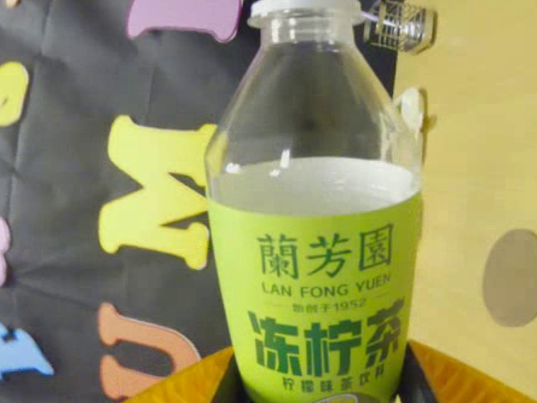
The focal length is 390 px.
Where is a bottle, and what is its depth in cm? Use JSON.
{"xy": [315, 147], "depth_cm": 9.1}
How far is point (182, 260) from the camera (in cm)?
75.8
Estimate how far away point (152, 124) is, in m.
0.731
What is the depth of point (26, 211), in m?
0.705
